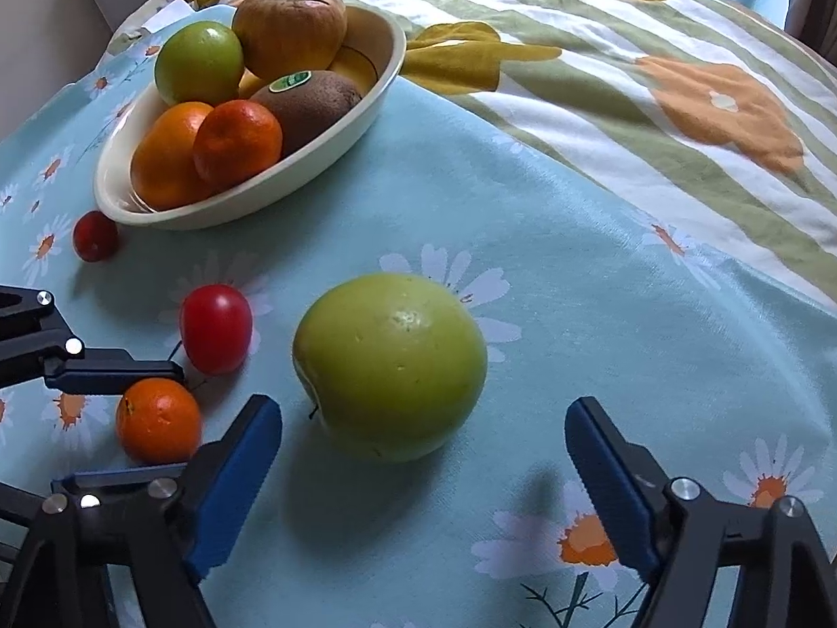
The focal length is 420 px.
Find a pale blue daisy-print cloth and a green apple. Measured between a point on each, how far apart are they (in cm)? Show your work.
Pale blue daisy-print cloth: at (432, 582), depth ≈ 11.1 cm
Green apple: at (391, 358), depth ≈ 9.8 cm
Offset across the image ≈ 7.8 cm
Depth offset = 11.1 − 9.8 = 1.3 cm
Straight-line distance = √(offset across the image² + depth offset²) = √(7.8² + 1.3²) = 7.9 cm
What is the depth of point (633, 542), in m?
0.064
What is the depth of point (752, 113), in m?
0.413
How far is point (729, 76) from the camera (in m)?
0.457
